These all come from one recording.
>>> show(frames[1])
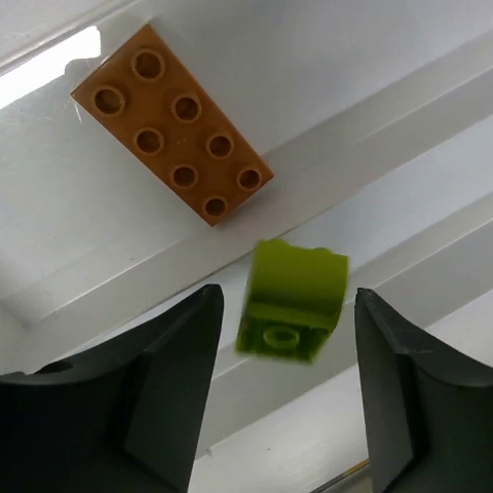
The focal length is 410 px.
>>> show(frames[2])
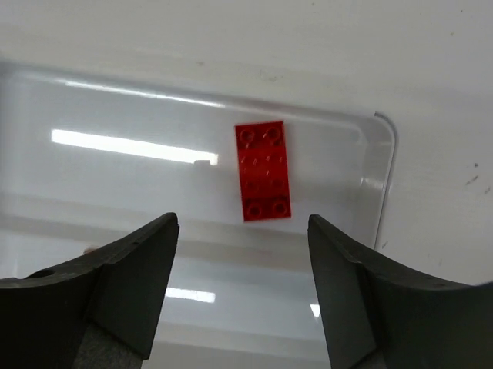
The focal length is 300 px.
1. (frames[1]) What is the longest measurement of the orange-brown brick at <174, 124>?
6.2cm
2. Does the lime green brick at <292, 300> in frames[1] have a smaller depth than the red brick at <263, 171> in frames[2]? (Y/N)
Y
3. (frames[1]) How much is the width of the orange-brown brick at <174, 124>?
3.1cm
